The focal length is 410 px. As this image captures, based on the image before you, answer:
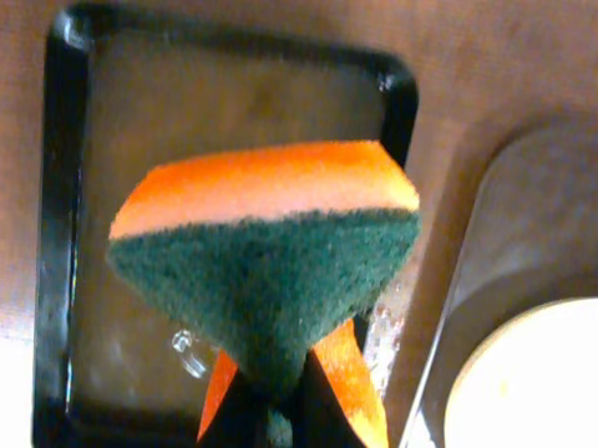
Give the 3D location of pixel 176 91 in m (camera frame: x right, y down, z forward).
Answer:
(-0.072, -0.078, 0.235)

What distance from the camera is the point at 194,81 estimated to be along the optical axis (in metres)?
0.235

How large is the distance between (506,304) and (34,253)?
0.316 m

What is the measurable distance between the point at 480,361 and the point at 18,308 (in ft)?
1.027

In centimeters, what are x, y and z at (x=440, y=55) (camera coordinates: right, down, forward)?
(8.7, -10.4, 25.1)

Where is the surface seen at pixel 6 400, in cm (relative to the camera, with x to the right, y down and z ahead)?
(-20.2, 12.2, 26.8)

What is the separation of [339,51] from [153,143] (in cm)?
12.2

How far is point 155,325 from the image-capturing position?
263 millimetres

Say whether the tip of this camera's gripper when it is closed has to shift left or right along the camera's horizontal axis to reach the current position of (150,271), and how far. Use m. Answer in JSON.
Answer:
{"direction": "left", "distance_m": 0.023}

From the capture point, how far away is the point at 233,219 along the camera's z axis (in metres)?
0.071

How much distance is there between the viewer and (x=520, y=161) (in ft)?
0.871

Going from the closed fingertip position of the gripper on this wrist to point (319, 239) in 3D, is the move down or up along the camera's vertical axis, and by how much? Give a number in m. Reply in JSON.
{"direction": "up", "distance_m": 0.031}

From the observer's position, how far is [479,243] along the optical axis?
0.273 metres

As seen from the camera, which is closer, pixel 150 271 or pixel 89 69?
pixel 150 271

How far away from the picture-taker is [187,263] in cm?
7.3

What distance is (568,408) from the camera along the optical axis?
30.3cm

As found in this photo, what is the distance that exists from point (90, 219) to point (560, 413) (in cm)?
35.7

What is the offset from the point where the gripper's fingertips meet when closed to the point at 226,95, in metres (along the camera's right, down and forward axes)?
(-0.039, -0.110, 0.143)

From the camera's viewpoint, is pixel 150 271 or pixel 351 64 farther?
pixel 351 64

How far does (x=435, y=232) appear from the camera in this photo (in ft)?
0.881

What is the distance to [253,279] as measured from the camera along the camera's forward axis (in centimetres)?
7.3

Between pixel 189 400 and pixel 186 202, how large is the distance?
9.69 inches

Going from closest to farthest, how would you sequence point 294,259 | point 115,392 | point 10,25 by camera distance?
point 294,259 < point 10,25 < point 115,392

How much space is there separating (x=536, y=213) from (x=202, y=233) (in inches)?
10.56

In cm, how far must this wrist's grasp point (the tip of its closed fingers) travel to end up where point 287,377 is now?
2.2

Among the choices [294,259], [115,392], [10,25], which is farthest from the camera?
[115,392]

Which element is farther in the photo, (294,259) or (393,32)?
(393,32)
